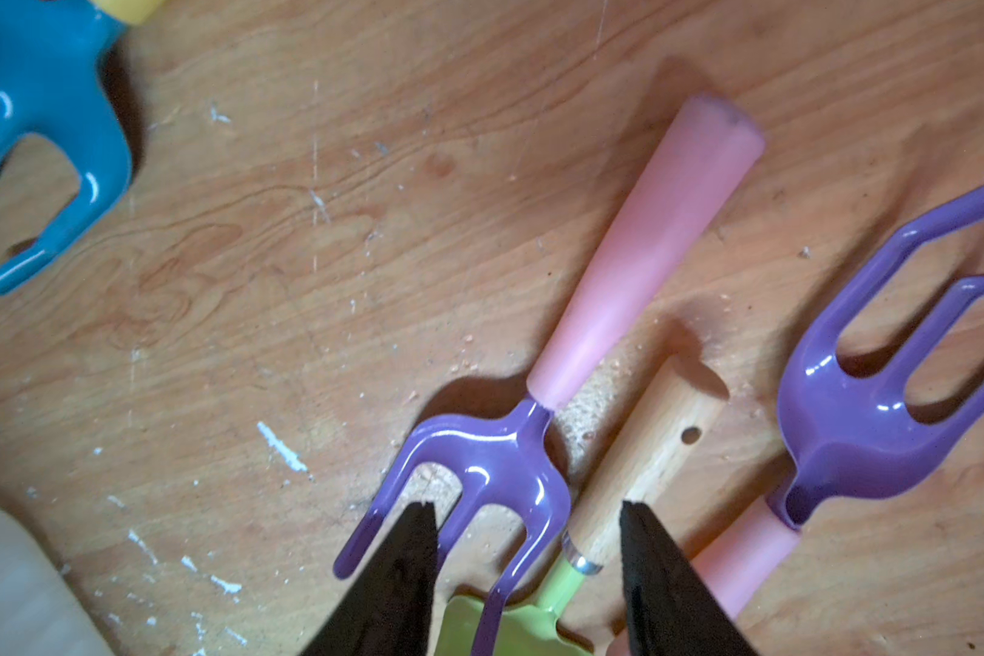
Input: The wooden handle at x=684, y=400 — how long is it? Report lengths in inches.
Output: 3.3 inches
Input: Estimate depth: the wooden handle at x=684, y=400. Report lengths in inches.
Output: 5.2 inches
